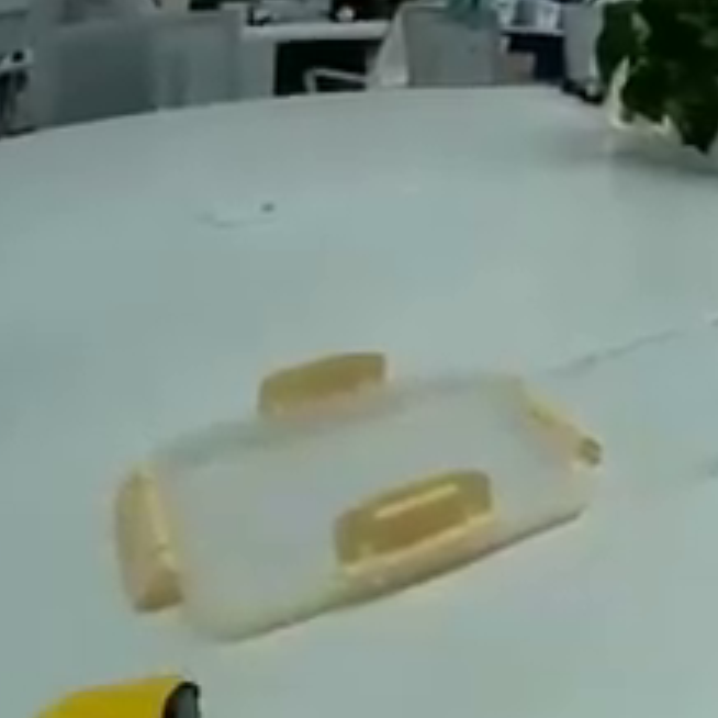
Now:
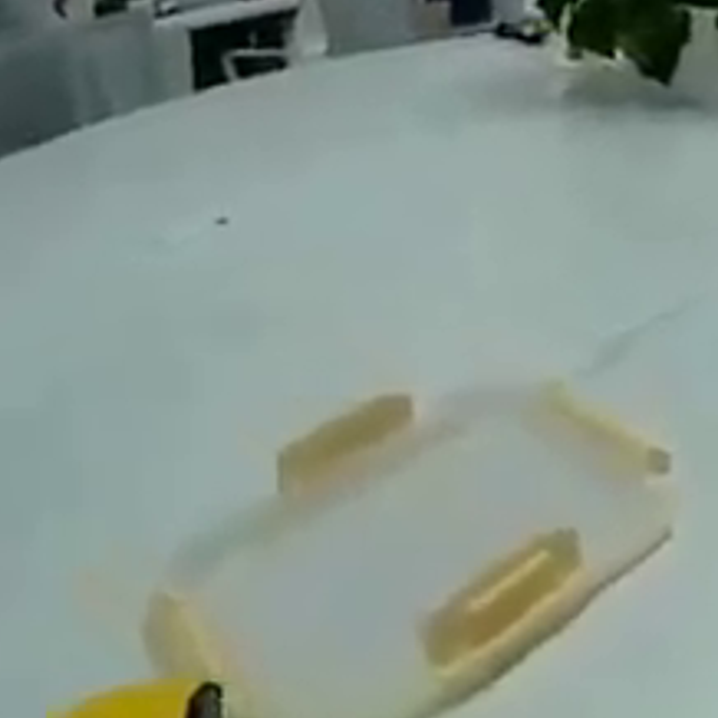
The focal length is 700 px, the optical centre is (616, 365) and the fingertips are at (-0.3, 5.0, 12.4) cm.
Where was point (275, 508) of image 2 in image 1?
[252, 430]
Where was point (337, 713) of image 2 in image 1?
[248, 593]
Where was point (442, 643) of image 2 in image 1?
[350, 542]
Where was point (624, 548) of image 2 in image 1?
[539, 512]
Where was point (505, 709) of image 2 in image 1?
[394, 615]
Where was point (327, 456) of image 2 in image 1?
[306, 393]
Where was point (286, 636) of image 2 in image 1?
[227, 525]
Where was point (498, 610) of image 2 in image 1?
[403, 526]
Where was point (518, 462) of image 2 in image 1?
[470, 430]
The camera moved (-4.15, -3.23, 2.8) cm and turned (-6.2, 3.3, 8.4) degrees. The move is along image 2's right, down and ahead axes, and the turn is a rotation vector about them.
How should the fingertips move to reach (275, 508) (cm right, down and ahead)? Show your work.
Same point in image 1: (252, 430)
Lens distortion: large, but it has little effect on this depth
With the camera's turn undone = (252, 430) rotated by (6.2, -3.3, -8.4) degrees = (211, 412)
Disparity in y = 412 - 508 = -96 px
Pixels from centre = 412 - 365 = 47 px
Depth = (focal length × move down - pixels from centre × move ahead) / disparity = (700 × (-3.23) - 47 × 2.8) / (-96) = (-2261 - 131.6) / (-96) = -2392.6 / (-96) = 24.9 cm
Right of the camera ≈ -13.5 cm
Down from the camera ≈ 5.7 cm
Offset = (right, down, depth) - fingertips = (-13.5, 5.7, 24.9) - (-0.3, 5.0, 12.4) = (-13.2, 0.7, 12.5) cm
Would the fingertips close on that exact spot? no
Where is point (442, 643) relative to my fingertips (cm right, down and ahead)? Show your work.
Same point in image 1: (350, 542)
Lens distortion: large, but it has little effect on this depth
With the camera's turn undone = (350, 542) rotated by (6.2, -3.3, -8.4) degrees = (333, 506)
Disparity in y = 506 - 643 = -137 px
Pixels from centre = 506 - 365 = 141 px
Depth = (focal length × move down - pixels from centre × move ahead) / disparity = (700 × (-3.23) - 141 × 2.8) / (-137) = (-2261 - 394.8) / (-137) = -2655.8 / (-137) = 19.4 cm
Right of the camera ≈ -5.2 cm
Down from the camera ≈ 8.4 cm
Offset = (right, down, depth) - fingertips = (-5.2, 8.4, 19.4) - (-0.3, 5.0, 12.4) = (-4.9, 3.4, 7.0) cm
Would the fingertips close on that exact spot? no
